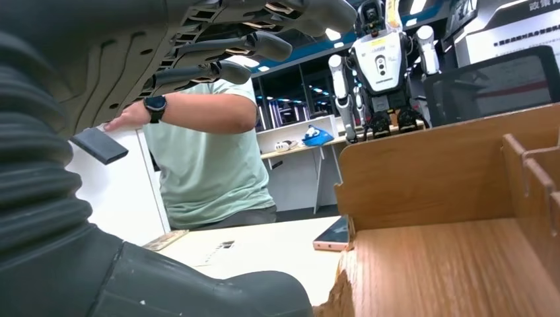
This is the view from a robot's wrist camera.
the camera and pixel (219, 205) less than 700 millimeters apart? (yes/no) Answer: No
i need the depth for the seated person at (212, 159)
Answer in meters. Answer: The seated person at (212, 159) sits about 0.906 meters away.
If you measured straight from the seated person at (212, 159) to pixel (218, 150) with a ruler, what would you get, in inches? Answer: Close to 1.3 inches.
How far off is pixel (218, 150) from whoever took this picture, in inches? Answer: I'd say 35.7 inches.
